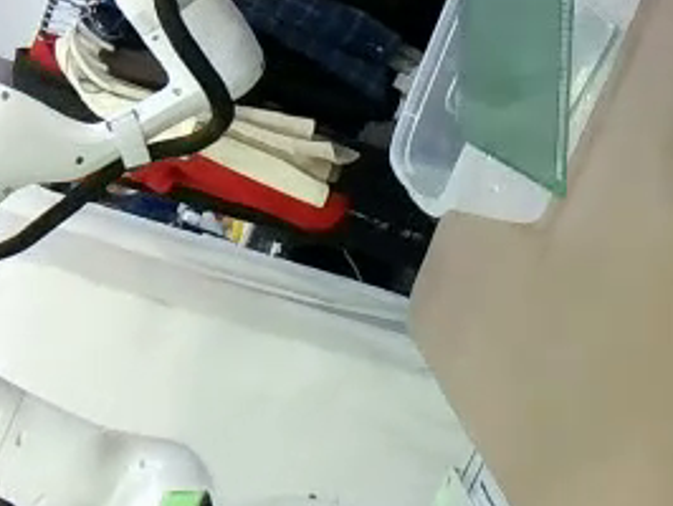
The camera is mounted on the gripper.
Can you see whether point (408, 117) or point (337, 494) is farther from the camera?
point (337, 494)
Tell me if point (325, 271) is nearer to the camera than 1m. Write 1 for yes and 0 for no.
0
Depth ordering question: point (449, 102) in front of point (135, 211) relative to the camera? Write 1 for yes and 0 for no.
1
